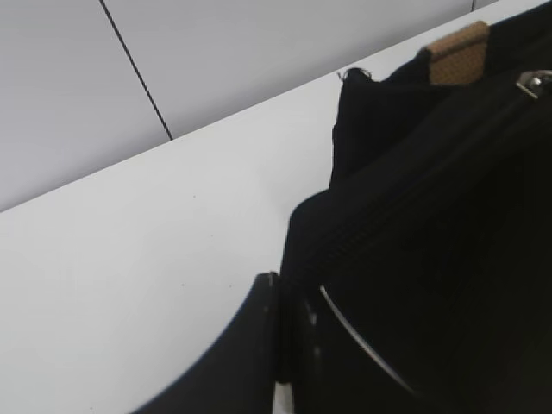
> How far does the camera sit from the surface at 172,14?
36.5 centimetres.
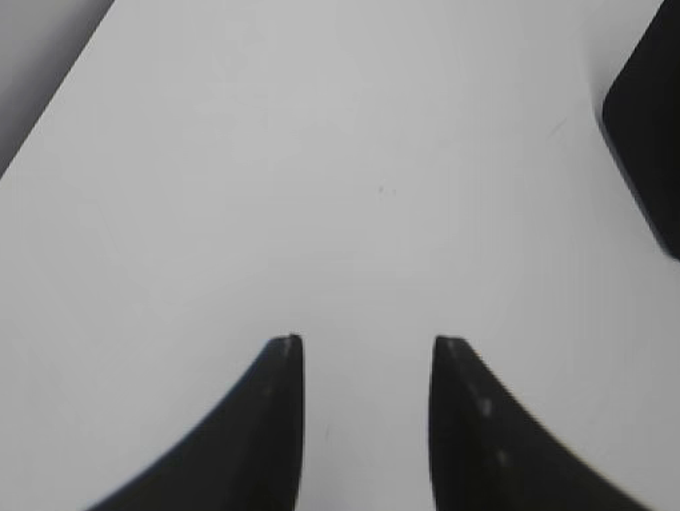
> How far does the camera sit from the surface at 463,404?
9.3 centimetres.
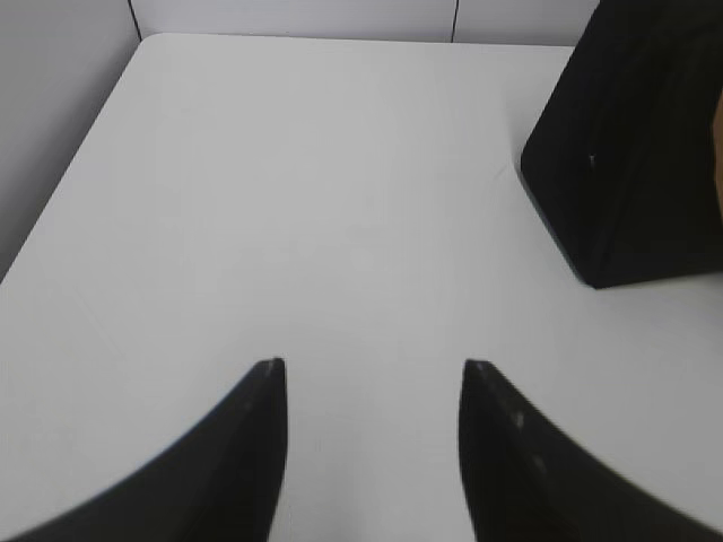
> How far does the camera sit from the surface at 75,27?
56.1 centimetres.
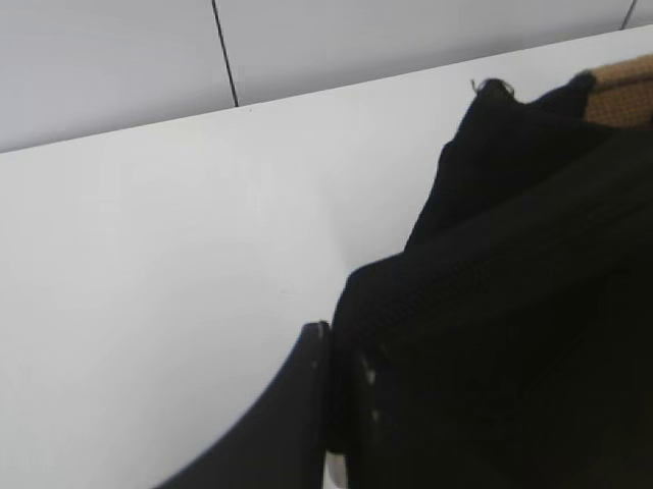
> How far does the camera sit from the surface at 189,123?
41.0 centimetres.
